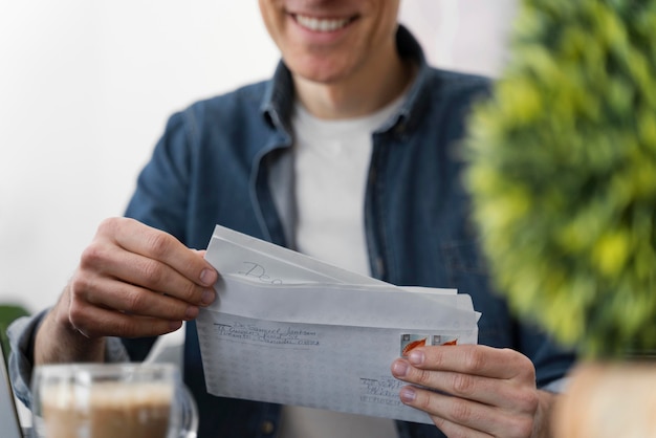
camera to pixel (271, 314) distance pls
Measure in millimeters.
In camera coordinates, pixel (271, 314) has a depth of 1124 mm.

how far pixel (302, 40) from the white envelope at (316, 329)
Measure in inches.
The actual distance between pixel (302, 40) and the white envelope at (316, 329) is close to 19.6 in.

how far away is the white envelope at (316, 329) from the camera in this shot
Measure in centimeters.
The z-distance from the camera to the white envelope at (316, 329) is 112.5 cm.

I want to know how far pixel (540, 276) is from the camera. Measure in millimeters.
In camera coordinates, pixel (540, 276) has a depth of 693 mm.

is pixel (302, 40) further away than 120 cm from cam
yes

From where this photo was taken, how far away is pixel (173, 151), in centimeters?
The camera is separated from pixel (173, 151) by 159.7 cm.

